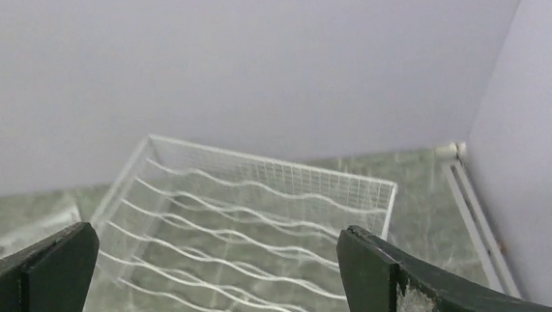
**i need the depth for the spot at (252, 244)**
roughly 0.662 m

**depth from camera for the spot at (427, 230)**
roughly 0.662 m

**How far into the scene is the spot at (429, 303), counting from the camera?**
roughly 0.082 m

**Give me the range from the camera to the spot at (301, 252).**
roughly 0.645 m

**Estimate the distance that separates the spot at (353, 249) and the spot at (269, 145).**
roughly 0.612 m

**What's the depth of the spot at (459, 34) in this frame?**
roughly 0.608 m

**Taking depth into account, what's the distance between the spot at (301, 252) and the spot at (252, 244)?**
roughly 0.078 m

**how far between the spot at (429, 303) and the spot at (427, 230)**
roughly 0.620 m

